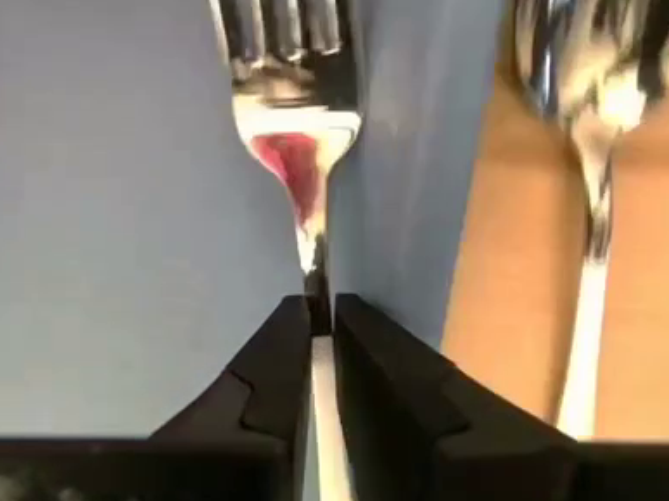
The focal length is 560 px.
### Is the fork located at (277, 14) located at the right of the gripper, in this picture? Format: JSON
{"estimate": false}

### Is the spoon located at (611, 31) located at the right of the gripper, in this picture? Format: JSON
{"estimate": true}

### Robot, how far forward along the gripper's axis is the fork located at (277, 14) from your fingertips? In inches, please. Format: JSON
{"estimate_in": 0.3}

